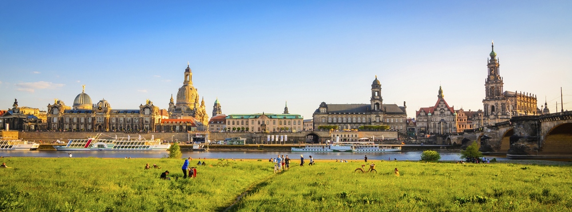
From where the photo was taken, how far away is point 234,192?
2106 cm

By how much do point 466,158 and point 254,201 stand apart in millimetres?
42497

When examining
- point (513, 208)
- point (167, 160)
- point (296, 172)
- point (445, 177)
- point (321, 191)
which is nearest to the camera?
point (513, 208)

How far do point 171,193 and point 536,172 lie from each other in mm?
24188

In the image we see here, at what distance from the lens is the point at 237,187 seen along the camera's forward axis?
2245 centimetres

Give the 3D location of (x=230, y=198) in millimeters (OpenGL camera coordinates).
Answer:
(-2719, -4536, -19625)

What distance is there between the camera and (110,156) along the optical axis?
73062mm

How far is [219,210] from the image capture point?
16984 mm

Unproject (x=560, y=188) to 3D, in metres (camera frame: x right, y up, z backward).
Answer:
(13.23, -3.97, -19.19)

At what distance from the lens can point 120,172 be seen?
26.3 metres

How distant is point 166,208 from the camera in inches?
620

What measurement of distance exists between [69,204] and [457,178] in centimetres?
2063

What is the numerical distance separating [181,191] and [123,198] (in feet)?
10.2

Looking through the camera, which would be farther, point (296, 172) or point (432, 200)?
point (296, 172)

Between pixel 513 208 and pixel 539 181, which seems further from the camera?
pixel 539 181

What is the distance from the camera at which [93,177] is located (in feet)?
74.7

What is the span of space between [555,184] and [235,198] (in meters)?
16.5

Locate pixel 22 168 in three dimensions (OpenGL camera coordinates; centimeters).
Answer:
(-1869, -442, -2827)

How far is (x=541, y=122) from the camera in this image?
5544 cm

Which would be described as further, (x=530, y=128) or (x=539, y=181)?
(x=530, y=128)

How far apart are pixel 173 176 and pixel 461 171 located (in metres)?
19.9

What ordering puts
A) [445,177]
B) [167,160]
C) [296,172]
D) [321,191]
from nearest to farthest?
[321,191], [445,177], [296,172], [167,160]

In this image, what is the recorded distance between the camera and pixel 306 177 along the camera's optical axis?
25.1 m
